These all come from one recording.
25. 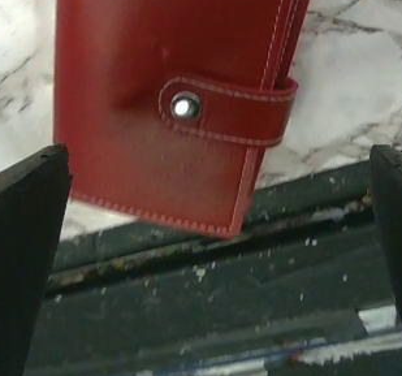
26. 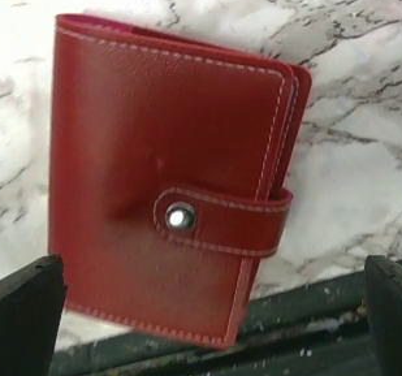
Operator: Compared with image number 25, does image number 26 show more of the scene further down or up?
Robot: up
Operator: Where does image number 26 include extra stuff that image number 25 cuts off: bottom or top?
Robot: top
